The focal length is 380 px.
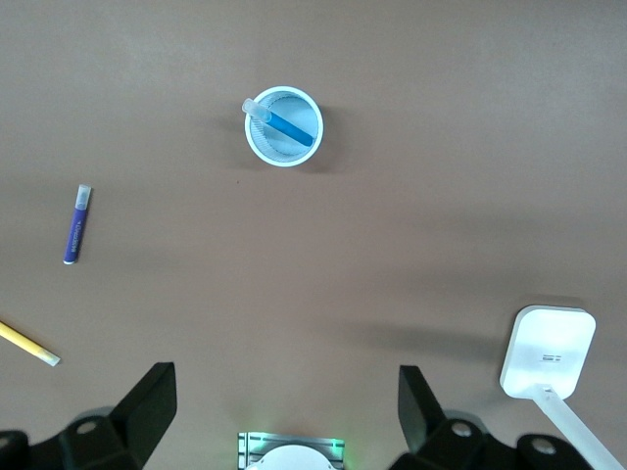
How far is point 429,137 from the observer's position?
0.53 meters

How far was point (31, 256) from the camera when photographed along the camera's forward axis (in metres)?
0.60

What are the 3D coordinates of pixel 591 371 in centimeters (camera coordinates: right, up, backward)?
(46.1, -22.6, -62.8)

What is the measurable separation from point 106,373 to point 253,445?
29.5 cm

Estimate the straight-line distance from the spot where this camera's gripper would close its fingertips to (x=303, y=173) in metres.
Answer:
0.41

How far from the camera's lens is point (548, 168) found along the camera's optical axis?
53.3 cm

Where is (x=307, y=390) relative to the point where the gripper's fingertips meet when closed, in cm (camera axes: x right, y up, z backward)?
(-0.4, -20.8, -49.4)

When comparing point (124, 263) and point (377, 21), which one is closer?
point (377, 21)

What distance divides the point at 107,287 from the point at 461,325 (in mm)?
579

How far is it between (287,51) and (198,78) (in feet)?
0.42

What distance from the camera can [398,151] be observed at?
0.53m

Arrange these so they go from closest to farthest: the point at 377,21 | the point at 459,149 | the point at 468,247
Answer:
1. the point at 377,21
2. the point at 459,149
3. the point at 468,247

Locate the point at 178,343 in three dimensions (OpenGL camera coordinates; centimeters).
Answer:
(-23.2, -18.1, -63.9)

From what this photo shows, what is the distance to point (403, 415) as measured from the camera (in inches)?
5.50

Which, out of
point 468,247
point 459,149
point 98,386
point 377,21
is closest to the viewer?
point 377,21

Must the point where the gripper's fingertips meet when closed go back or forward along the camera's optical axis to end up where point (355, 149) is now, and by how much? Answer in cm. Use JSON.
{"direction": "forward", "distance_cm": 37.1}

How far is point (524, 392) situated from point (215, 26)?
2.385 feet

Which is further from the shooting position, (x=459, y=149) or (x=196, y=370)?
(x=196, y=370)

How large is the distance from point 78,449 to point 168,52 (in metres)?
0.53

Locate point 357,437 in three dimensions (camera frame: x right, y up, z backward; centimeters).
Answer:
(7.5, -36.5, -68.5)

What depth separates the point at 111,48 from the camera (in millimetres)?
505

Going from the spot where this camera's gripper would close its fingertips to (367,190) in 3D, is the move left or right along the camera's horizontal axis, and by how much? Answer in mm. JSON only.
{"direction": "right", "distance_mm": 86}

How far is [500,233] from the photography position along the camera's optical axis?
1.849ft

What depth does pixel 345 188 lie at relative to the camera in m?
0.55

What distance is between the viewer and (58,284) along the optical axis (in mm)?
614

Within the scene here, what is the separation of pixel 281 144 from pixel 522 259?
401 mm

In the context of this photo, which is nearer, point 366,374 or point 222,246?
point 222,246
